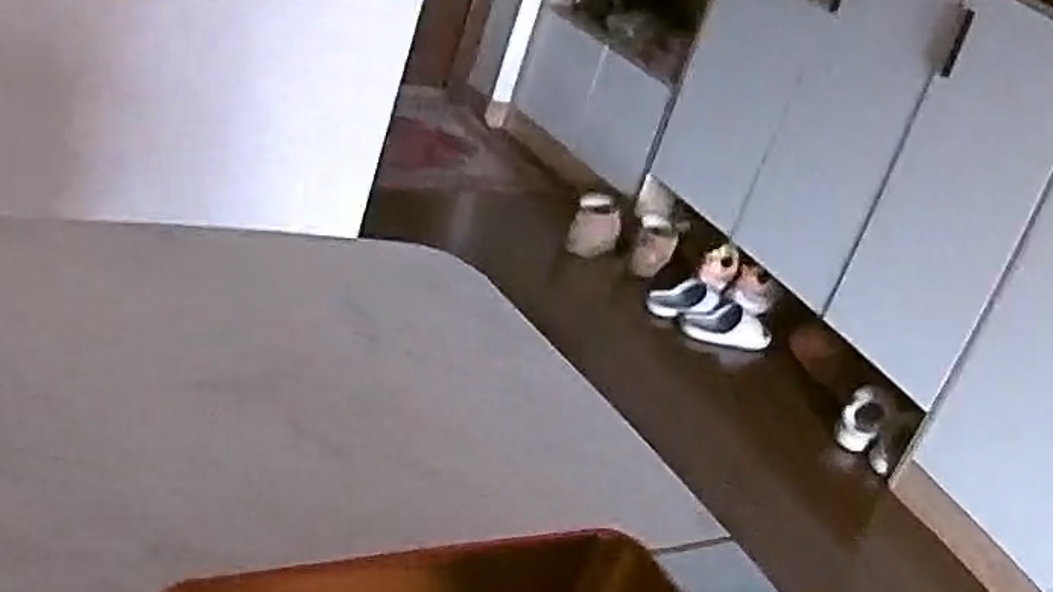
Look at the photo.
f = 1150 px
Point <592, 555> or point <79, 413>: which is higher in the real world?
point <592, 555>
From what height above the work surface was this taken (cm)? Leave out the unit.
29.2
